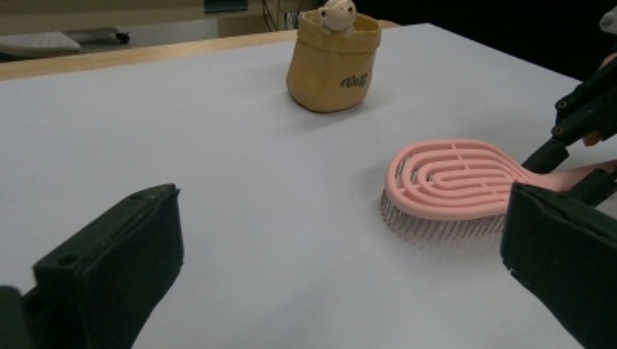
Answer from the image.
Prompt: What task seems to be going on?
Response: Handling a hairbrush on a table

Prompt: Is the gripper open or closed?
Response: The gripper is open.

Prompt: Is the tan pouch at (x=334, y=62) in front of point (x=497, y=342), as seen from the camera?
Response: no

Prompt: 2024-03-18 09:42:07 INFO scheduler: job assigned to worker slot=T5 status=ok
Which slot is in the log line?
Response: The slot is T5.

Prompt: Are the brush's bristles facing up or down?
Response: Facing down

